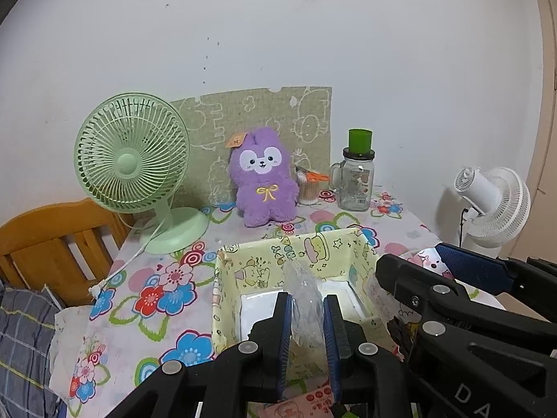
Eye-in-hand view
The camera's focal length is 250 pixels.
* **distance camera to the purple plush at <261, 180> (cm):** 50
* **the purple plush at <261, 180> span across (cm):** 14
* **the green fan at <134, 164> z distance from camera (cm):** 31
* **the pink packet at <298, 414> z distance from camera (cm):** 21
